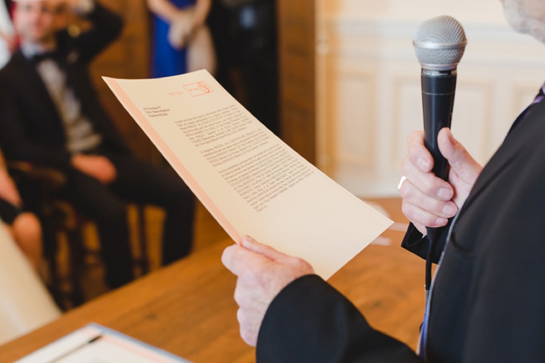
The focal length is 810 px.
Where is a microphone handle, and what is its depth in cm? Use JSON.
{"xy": [437, 119], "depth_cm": 73.3}
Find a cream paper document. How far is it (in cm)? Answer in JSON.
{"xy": [249, 172], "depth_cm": 72.9}
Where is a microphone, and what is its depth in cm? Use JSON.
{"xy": [438, 91], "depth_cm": 71.9}
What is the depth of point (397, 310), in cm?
104.0
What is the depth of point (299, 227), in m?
0.73
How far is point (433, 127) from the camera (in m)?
0.74
